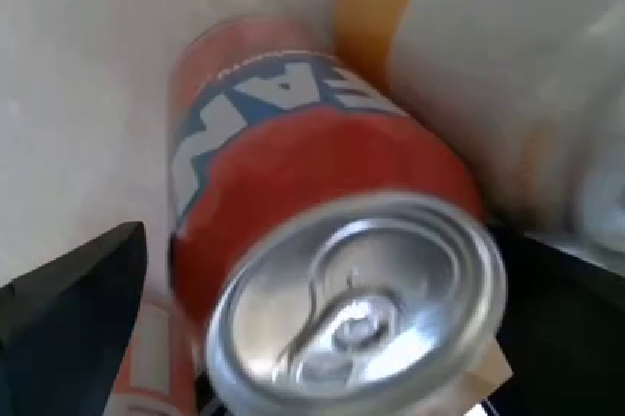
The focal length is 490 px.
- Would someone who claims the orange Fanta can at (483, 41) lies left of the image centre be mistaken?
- Yes.
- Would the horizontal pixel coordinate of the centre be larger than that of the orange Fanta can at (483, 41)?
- No.
